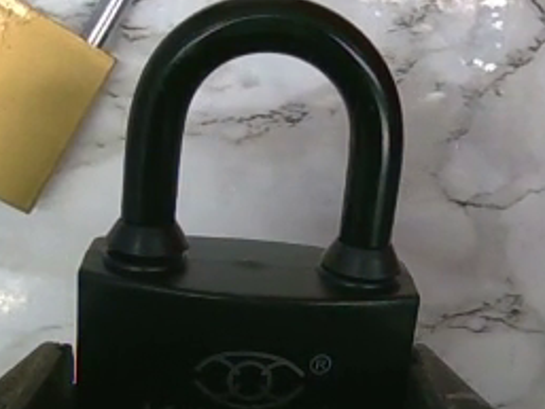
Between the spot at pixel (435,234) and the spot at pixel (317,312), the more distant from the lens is the spot at pixel (435,234).
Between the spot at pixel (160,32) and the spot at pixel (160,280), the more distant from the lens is the spot at pixel (160,32).
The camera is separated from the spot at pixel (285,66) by ten inches.
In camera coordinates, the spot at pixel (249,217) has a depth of ten inches.
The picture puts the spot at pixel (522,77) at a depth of ten inches.
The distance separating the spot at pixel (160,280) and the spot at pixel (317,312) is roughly one inch.
